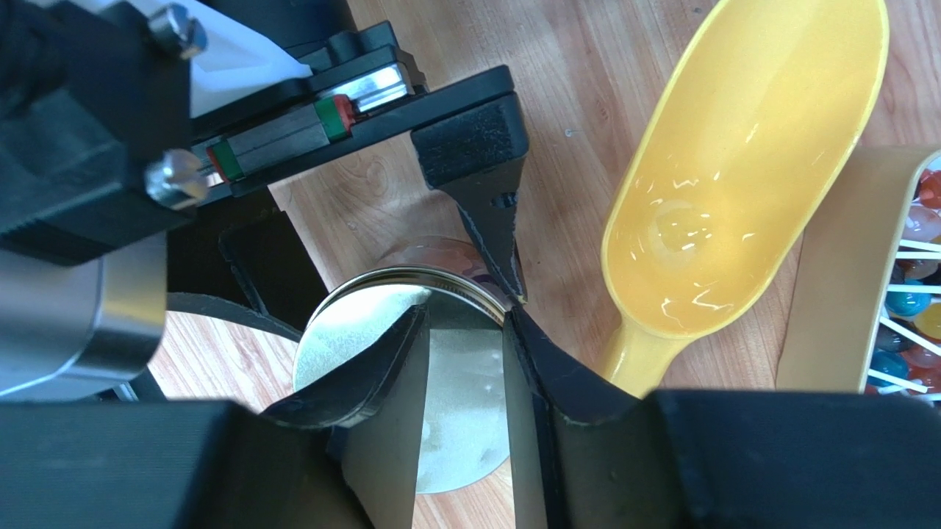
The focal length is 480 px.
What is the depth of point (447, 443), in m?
0.163
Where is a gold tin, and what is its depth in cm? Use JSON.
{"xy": [828, 286], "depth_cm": 17.5}
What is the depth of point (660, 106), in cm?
14.7
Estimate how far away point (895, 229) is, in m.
0.143
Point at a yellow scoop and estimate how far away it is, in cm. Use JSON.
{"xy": [729, 187], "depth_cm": 17.0}
